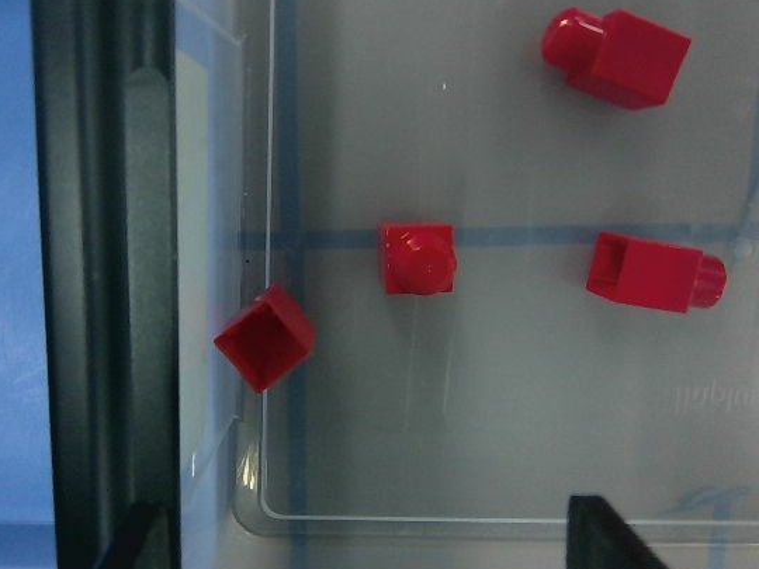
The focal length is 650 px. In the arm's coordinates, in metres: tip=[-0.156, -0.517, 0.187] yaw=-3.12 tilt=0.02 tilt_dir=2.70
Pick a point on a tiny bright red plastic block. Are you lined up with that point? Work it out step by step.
Tiny bright red plastic block: pixel (270, 337)
Where the gripper would land: (331, 343)
Error right in the image ≈ -0.029 m
Error up in the image ≈ 0.016 m
Image right, in the arm's axes = (cos(yaw), sin(yaw)) = (cos(-3.12), sin(-3.12)) = (-1.000, -0.022)
Image up, in the arm's axes = (-sin(yaw), cos(yaw)) = (0.022, -1.000)
Move = error right × image right + error up × image up = -0.029 × (-1.000, -0.022) + 0.016 × (0.022, -1.000) = (0.029, -0.015) m
New position = tip + move = (-0.156, -0.517) + (0.029, -0.015) = (-0.127, -0.532) m
Distance to move = √(0.029² + (-0.015)²) = 0.033 m
Lined up (within 0.02 m)? 0.033 ≥ 0.02, so no
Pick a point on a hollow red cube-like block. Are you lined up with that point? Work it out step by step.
Hollow red cube-like block: pixel (623, 58)
Where the gripper would land: (331, 343)
Error right in the image ≈ 0.132 m
Error up in the image ≈ 0.135 m
Image right, in the arm's axes = (cos(yaw), sin(yaw)) = (cos(-3.12), sin(-3.12)) = (-1.000, -0.022)
Image up, in the arm's axes = (-sin(yaw), cos(yaw)) = (0.022, -1.000)
Move = error right × image right + error up × image up = 0.132 × (-1.000, -0.022) + 0.135 × (0.022, -1.000) = (-0.129, -0.138) m
New position = tip + move = (-0.156, -0.517) + (-0.129, -0.138) = (-0.285, -0.655) m
Distance to move = √((-0.129)² + (-0.138)²) = 0.189 m
Lined up (within 0.02 m)? 0.189 ≥ 0.02, so no
